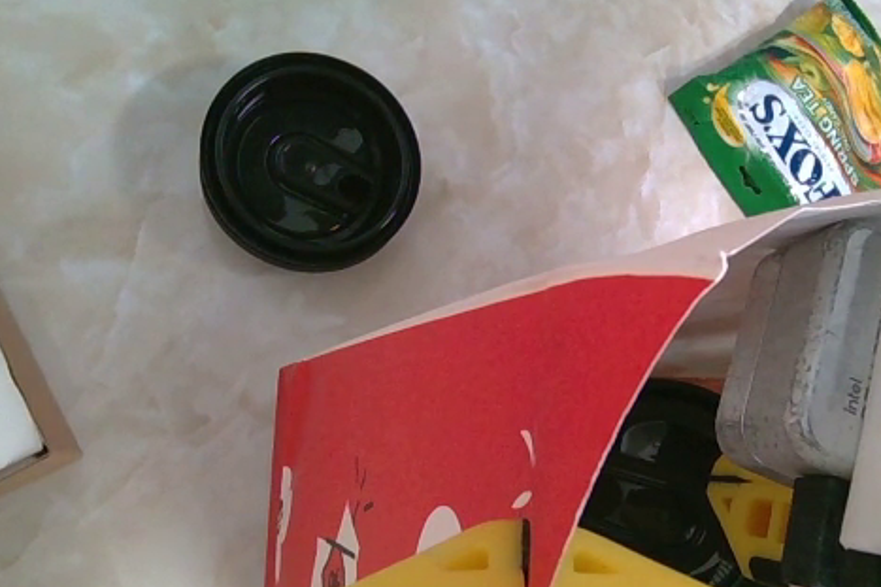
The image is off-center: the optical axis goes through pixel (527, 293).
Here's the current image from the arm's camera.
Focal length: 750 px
Input: In cm, what are the coordinates of the green snack packet in a camera-aligned frame (x right, y down, z forward) whose origin is the gripper's fingertip point?
Output: (16.4, -13.5, 33.1)
Input: What is the position of the black lid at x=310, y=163 expressed in the camera frame? Axes: x right, y down, z forward. Answer in cm.
Output: (-9.4, -5.6, 32.3)
